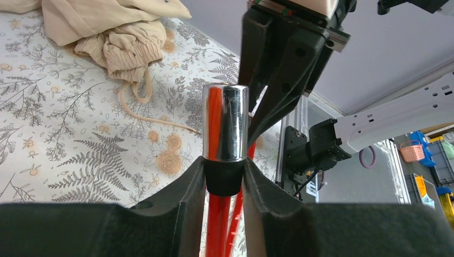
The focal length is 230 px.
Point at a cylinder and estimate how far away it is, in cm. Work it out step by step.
Location: (226, 96)
Edge pixels: (225, 84), (225, 161)
Size in pixels = 161 - 84 = 77 px
Actual size ~ 3.9 cm
Depth = focal length * actual size / size in pixels = 230 * 3.9 / 77 = 11.6 cm
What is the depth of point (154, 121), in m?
0.428
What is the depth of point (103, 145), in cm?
36.5
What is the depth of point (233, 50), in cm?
65.2
